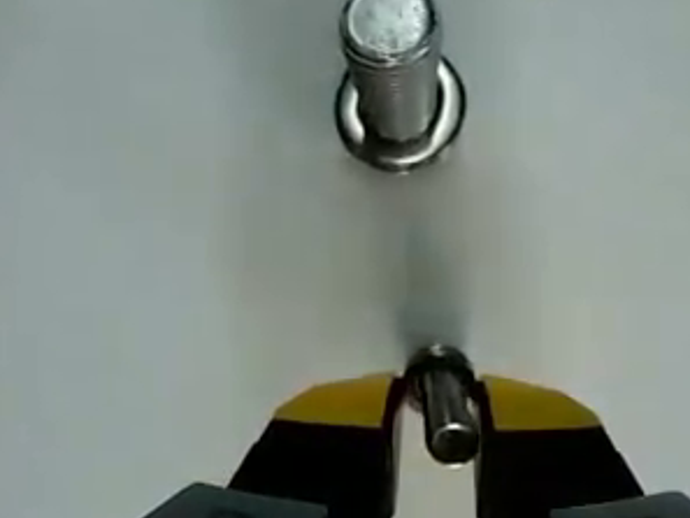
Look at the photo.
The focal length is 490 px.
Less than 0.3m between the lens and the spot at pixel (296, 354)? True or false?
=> true
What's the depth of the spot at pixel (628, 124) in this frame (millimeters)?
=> 133mm
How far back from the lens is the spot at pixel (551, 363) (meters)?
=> 0.136m
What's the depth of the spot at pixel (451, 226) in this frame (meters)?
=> 0.141m
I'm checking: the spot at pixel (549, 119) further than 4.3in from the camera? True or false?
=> true
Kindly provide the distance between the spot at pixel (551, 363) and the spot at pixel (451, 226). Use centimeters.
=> 5.1cm
